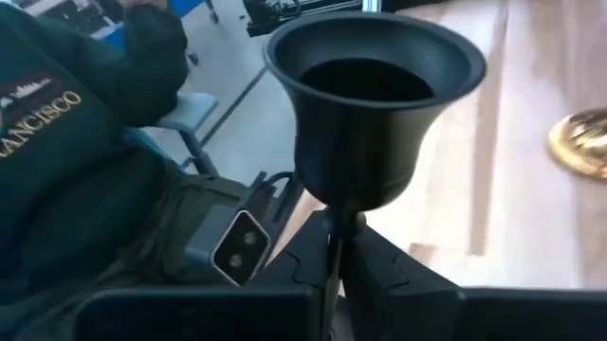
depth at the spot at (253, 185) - 23.5 centimetres.
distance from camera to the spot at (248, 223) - 21.0 centimetres.
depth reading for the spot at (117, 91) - 54.4 centimetres.
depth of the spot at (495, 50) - 30.8 centimetres.
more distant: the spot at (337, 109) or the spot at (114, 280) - The spot at (114, 280).
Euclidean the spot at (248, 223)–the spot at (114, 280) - 43.1 centimetres.
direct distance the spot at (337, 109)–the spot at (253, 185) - 18.2 centimetres.
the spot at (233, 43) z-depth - 310.3 centimetres.
